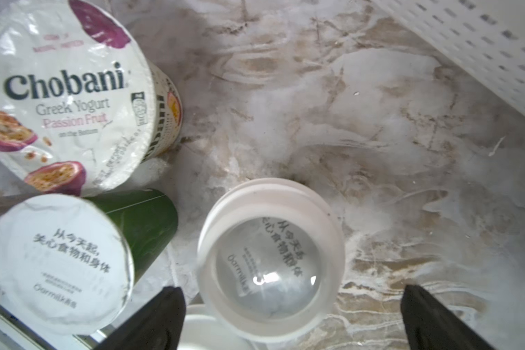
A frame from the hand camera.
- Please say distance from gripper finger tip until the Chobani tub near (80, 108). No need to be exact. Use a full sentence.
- Distance from the claw tips to the Chobani tub near (80, 108) is estimated at 14 cm.
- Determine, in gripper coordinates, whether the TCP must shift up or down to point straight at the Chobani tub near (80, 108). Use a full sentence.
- In the tool frame, the vertical direction toward the Chobani tub near (80, 108) is up.
